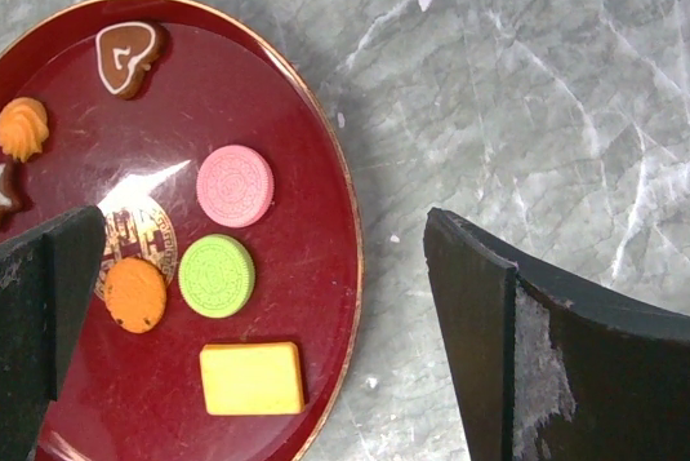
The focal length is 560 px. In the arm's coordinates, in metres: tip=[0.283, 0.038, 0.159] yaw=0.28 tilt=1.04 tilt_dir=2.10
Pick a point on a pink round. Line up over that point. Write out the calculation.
Pink round: at (235, 186)
Spot straight below the gripper: (390, 218)
Offset right in the image ~ -0.082 m
Offset up in the image ~ 0.017 m
Image right, in the arm's axes = (cos(yaw), sin(yaw)) = (cos(0.28), sin(0.28)) = (0.961, 0.276)
Image up, in the arm's axes = (-sin(yaw), cos(yaw)) = (-0.276, 0.961)
Move = offset right * image right + offset up * image up = -0.082 * (0.961, 0.276) + 0.017 * (-0.276, 0.961) = (-0.083, -0.006) m
Goal = tip + move = (0.283, 0.038) + (-0.083, -0.006) = (0.200, 0.032) m
Length of the move = sqrt((-0.083)**2 + (-0.006)**2) = 0.083 m
Lined up already (within 0.02 m)? 0.083 >= 0.02, so no
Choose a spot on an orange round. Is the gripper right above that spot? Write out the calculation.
Orange round: at (136, 292)
Spot straight below the gripper: (390, 218)
Offset right in the image ~ -0.149 m
Offset up in the image ~ -0.043 m
Image right, in the arm's axes = (cos(yaw), sin(yaw)) = (cos(0.28), sin(0.28)) = (0.961, 0.276)
Image up, in the arm's axes = (-sin(yaw), cos(yaw)) = (-0.276, 0.961)
Move = offset right * image right + offset up * image up = -0.149 * (0.961, 0.276) + (-0.043) * (-0.276, 0.961) = (-0.131, -0.082) m
Goal = tip + move = (0.283, 0.038) + (-0.131, -0.082) = (0.152, -0.044) m
Length of the move = sqrt((-0.131)**2 + (-0.082)**2) = 0.155 m
Lined up (within 0.02 m)? 0.155 >= 0.02, so no
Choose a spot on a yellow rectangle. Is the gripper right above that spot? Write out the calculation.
Yellow rectangle: at (249, 372)
Spot straight below the gripper: (390, 218)
Offset right in the image ~ -0.074 m
Offset up in the image ~ -0.080 m
Image right, in the arm's axes = (cos(yaw), sin(yaw)) = (cos(0.28), sin(0.28)) = (0.961, 0.276)
Image up, in the arm's axes = (-sin(yaw), cos(yaw)) = (-0.276, 0.961)
Move = offset right * image right + offset up * image up = -0.074 * (0.961, 0.276) + (-0.080) * (-0.276, 0.961) = (-0.049, -0.097) m
Goal = tip + move = (0.283, 0.038) + (-0.049, -0.097) = (0.234, -0.059) m
Length of the move = sqrt((-0.049)**2 + (-0.097)**2) = 0.109 m
Lined up (within 0.02 m)? 0.109 >= 0.02, so no
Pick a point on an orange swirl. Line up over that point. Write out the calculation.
Orange swirl: at (22, 131)
Spot straight below the gripper: (390, 218)
Offset right in the image ~ -0.236 m
Offset up in the image ~ 0.056 m
Image right, in the arm's axes = (cos(yaw), sin(yaw)) = (cos(0.28), sin(0.28)) = (0.961, 0.276)
Image up, in the arm's axes = (-sin(yaw), cos(yaw)) = (-0.276, 0.961)
Move = offset right * image right + offset up * image up = -0.236 * (0.961, 0.276) + 0.056 * (-0.276, 0.961) = (-0.242, -0.011) m
Goal = tip + move = (0.283, 0.038) + (-0.242, -0.011) = (0.041, 0.027) m
Length of the move = sqrt((-0.242)**2 + (-0.011)**2) = 0.242 m
Lined up already (within 0.02 m)? 0.242 >= 0.02, so no
